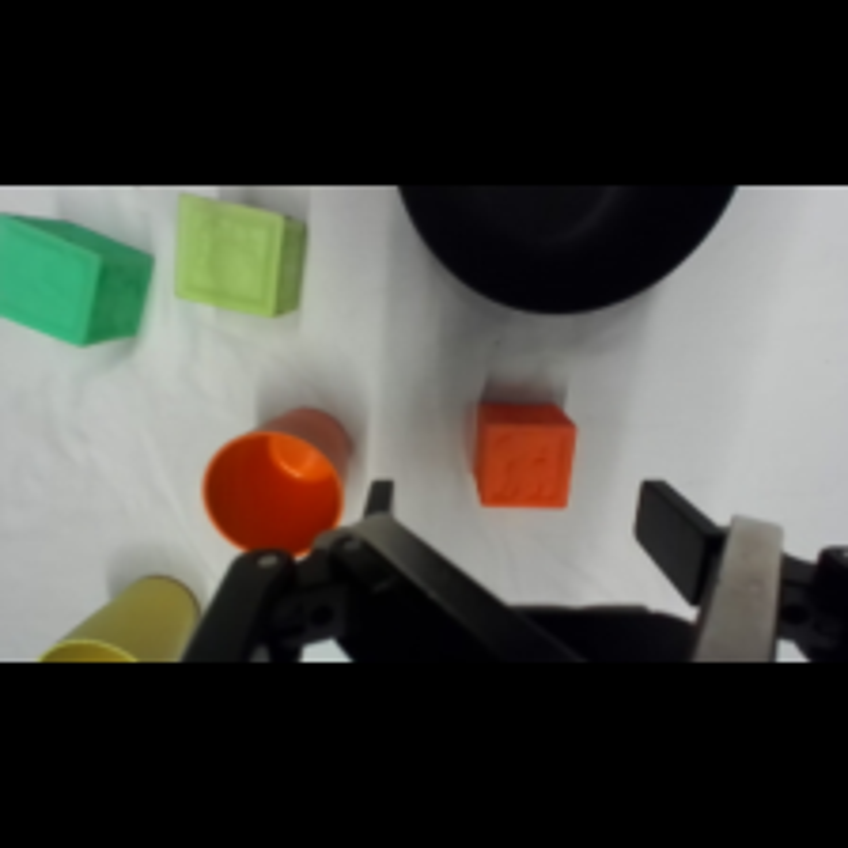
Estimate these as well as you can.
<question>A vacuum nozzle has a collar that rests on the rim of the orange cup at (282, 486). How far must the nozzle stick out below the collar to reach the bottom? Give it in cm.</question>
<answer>7.5</answer>
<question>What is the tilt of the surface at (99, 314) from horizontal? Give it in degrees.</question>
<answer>88</answer>
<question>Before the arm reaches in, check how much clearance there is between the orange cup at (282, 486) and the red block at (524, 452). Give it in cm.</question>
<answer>7.9</answer>
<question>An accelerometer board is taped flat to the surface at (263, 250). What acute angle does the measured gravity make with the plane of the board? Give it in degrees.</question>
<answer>85</answer>
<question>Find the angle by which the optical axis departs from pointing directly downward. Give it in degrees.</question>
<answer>16</answer>
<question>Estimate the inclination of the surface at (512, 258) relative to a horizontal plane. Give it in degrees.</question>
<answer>52</answer>
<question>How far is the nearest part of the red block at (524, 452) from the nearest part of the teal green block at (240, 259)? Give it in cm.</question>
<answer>13.0</answer>
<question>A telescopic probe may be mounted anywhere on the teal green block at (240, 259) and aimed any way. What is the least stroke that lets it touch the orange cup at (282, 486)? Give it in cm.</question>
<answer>5.6</answer>
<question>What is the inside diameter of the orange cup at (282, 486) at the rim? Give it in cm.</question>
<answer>7.4</answer>
